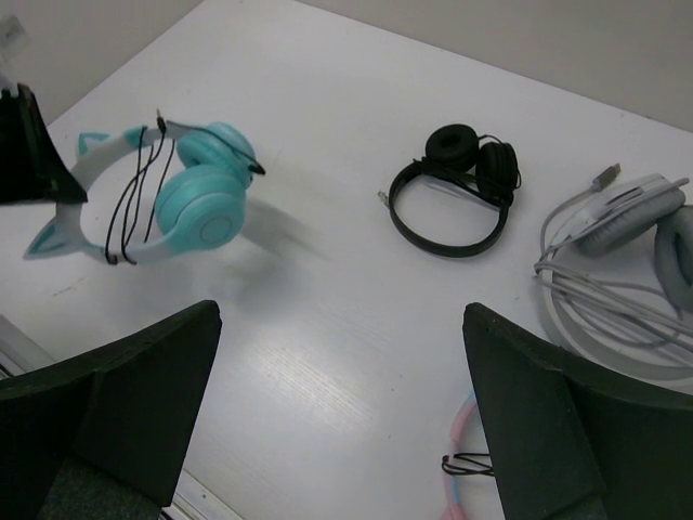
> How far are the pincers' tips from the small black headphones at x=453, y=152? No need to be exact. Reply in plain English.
Straight-line range from the fingertips to the small black headphones: 425 millimeters.
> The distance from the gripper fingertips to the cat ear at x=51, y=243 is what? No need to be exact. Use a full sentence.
From the fingertips, the distance to the cat ear at x=51, y=243 comes to 384 millimeters.
